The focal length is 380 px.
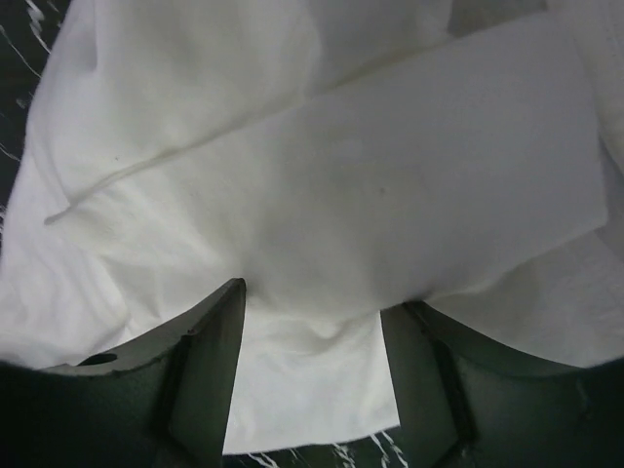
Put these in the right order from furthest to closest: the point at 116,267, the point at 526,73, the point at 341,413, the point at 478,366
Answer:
the point at 341,413 → the point at 116,267 → the point at 526,73 → the point at 478,366

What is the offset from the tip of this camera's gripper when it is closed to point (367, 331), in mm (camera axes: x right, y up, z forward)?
(23, -19, 6)

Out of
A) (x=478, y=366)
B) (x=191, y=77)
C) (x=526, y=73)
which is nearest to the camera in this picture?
(x=478, y=366)

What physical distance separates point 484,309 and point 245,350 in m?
0.119

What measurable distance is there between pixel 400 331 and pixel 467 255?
3.0 centimetres

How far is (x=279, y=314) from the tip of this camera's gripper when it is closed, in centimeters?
1.6

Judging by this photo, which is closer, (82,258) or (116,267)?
(116,267)

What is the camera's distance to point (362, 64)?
0.329ft

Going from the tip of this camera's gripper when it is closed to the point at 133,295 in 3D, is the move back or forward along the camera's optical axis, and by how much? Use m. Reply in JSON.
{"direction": "forward", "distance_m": 0.040}

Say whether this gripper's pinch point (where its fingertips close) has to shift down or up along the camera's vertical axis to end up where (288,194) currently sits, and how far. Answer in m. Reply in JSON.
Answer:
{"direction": "up", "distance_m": 0.034}

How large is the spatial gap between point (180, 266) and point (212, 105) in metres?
0.074

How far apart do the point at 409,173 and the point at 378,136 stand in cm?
1.4

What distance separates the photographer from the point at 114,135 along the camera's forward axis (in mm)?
138

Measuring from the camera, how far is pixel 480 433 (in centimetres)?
6.1

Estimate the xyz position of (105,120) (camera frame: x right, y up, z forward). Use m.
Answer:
(-0.075, 0.042, 0.135)

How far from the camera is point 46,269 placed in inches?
9.10

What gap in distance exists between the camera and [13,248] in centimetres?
23.3

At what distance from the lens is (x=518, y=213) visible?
0.346 ft

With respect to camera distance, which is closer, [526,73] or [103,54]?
[526,73]

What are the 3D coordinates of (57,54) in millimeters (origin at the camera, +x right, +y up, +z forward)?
(-93, 66, 136)

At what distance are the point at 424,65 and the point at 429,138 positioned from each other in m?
0.018

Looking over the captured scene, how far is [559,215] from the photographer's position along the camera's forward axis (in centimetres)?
10.4

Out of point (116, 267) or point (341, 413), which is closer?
point (116, 267)

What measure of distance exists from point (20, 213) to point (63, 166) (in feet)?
0.267

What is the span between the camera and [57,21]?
0.134 metres

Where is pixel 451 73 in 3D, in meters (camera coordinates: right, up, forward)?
(0.034, 0.041, 0.094)

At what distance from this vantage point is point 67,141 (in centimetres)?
14.8
